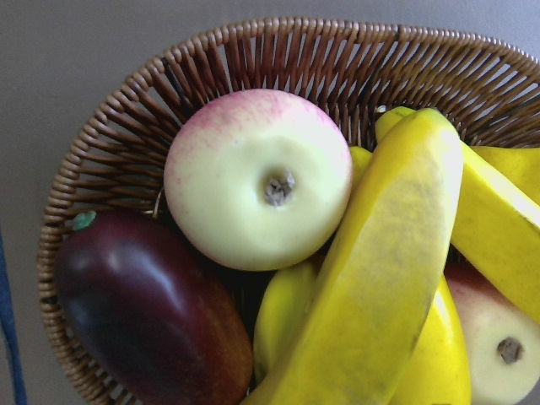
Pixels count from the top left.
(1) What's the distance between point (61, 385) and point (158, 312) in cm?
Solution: 11.4 cm
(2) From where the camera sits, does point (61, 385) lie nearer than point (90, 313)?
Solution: nope
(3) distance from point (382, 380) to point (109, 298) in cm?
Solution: 10.3 cm
